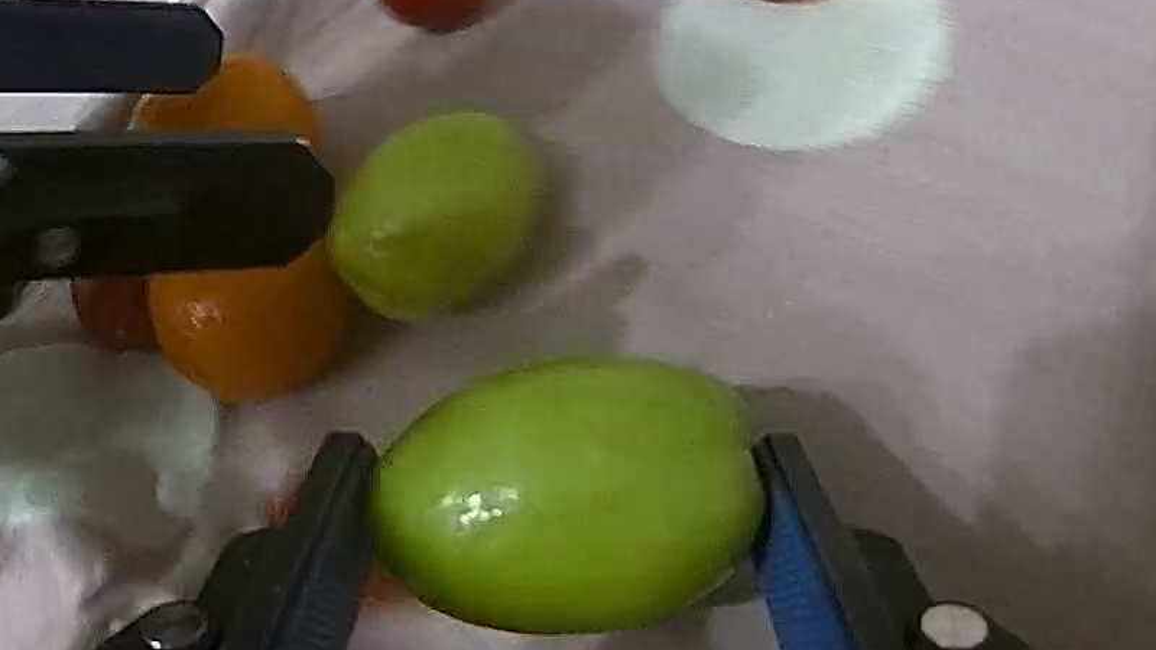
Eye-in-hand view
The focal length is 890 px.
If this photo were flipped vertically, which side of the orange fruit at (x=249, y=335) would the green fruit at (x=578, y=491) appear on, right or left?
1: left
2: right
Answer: 2
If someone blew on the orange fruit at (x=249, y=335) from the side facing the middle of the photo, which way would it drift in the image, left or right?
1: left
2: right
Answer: 1
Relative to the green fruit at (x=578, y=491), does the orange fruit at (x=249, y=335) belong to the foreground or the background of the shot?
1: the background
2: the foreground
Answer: 1
